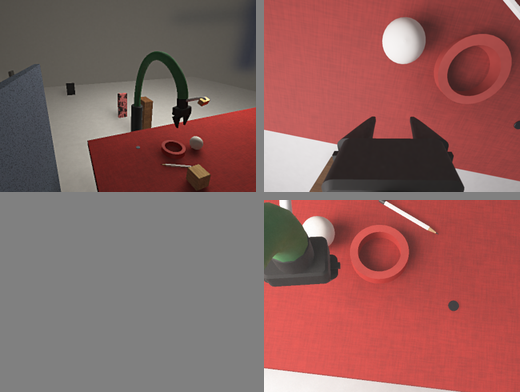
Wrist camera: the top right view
**Question:** Is the gripper lined up with the ball to within 5 cm? Answer yes or no.
**Answer:** No.

**Question:** How far is the roll of tape from where the picture was taken?
**Answer:** Approximately 19.7 cm.

**Question:** Shift the hand to face the coin: how much over and up or down?
**Answer:** You'd go 23.8 cm right and 4.4 cm down.

